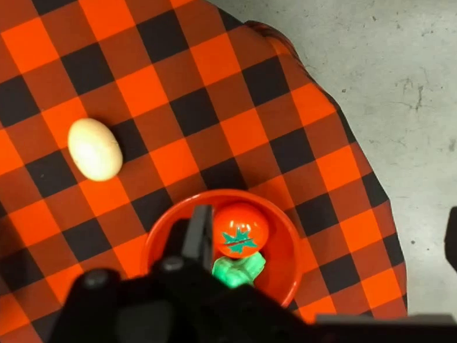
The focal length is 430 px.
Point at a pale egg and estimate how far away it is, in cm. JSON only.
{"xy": [95, 149], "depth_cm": 40.1}
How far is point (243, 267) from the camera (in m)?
0.459
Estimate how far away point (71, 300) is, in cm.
10.2
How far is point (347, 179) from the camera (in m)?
0.474
